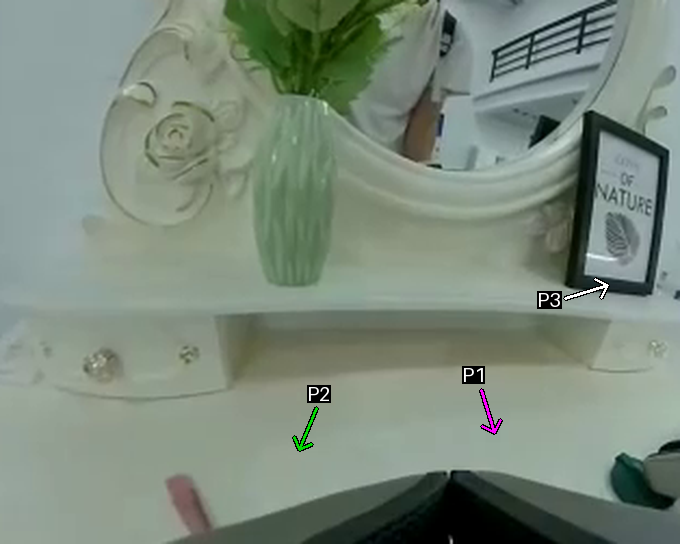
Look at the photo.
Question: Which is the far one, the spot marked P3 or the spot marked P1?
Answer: the spot marked P3

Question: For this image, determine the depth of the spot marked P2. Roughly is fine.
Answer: approximately 0.21 metres

